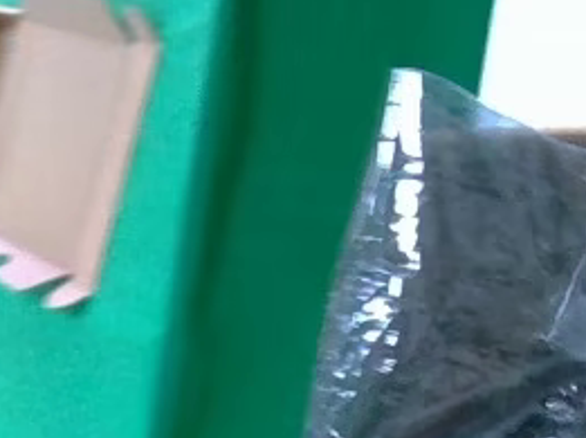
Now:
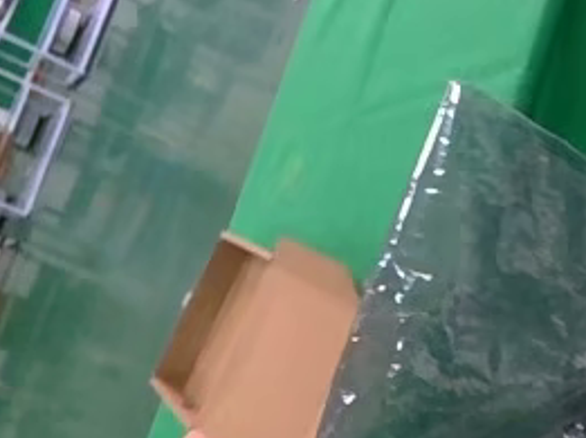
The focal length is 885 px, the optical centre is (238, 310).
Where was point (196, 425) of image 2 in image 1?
out of view
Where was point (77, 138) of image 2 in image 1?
out of view
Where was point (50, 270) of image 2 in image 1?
out of view
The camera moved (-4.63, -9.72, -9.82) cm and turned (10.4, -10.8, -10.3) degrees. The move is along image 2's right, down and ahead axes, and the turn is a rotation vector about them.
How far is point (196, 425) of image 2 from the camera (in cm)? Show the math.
Match in image 1: out of view, so can't triangulate
Depth by eye ≈ 112.6 cm
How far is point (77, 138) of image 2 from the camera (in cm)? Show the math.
Match in image 1: out of view, so can't triangulate
Depth by eye ≈ 714.1 cm
